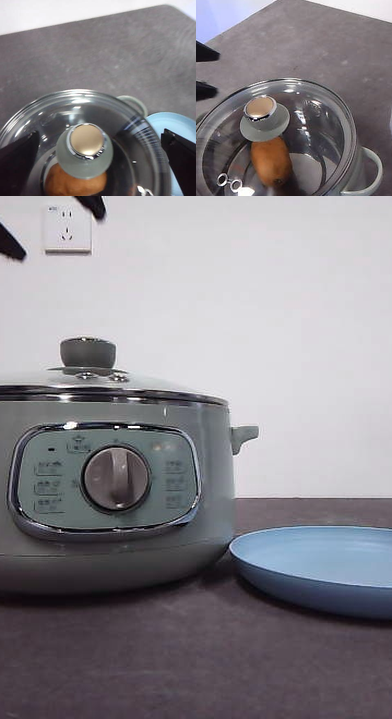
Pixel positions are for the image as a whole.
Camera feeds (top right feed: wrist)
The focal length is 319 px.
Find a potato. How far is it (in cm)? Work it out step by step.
Position in the image: (270, 161)
Opposite edges: (254, 167), (289, 159)
Span in the image = √((289 - 254)² + (167 - 159)²) = 36 px
True span ≈ 5.2 cm
Depth = focal length × true span / span in the image = 319 × 5.2 / 36 = 46.1 cm
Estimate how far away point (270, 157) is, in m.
0.46
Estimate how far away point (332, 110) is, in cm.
48.4
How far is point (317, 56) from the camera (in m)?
0.81
